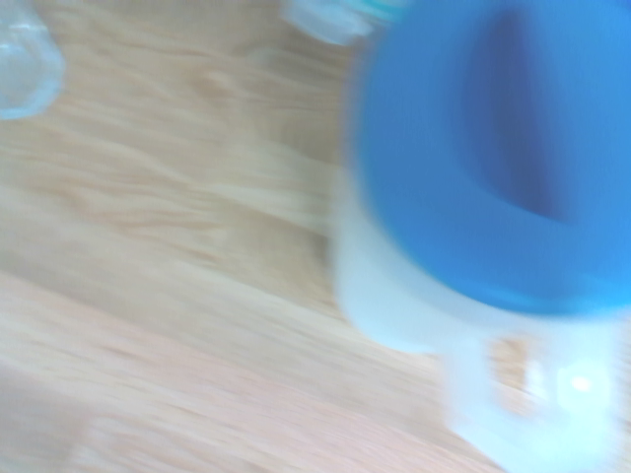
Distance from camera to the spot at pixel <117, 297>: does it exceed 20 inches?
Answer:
nope
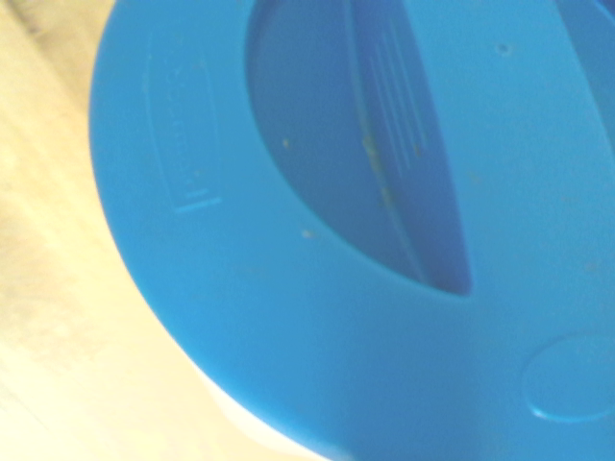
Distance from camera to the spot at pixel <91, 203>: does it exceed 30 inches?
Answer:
nope
